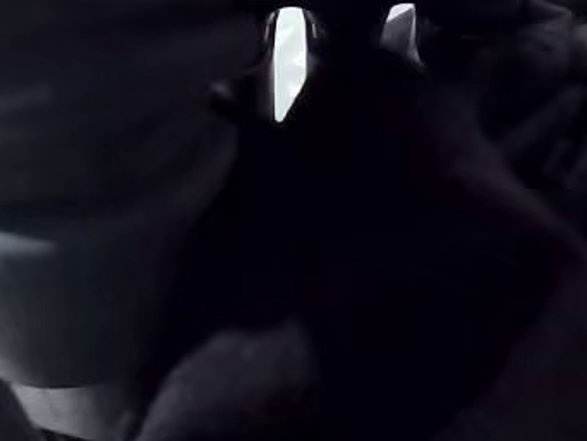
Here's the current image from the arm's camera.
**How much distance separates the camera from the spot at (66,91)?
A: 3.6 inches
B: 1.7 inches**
B

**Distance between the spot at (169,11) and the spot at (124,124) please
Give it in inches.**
0.4 inches.

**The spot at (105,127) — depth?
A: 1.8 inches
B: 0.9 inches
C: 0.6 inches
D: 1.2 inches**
A

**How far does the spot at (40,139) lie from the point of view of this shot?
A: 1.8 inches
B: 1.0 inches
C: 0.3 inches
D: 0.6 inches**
A

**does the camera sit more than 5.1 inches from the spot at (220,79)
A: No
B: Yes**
A

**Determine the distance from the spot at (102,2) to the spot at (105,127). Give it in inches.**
0.4 inches.

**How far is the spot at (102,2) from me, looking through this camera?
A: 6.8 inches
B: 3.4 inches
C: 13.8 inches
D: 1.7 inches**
D

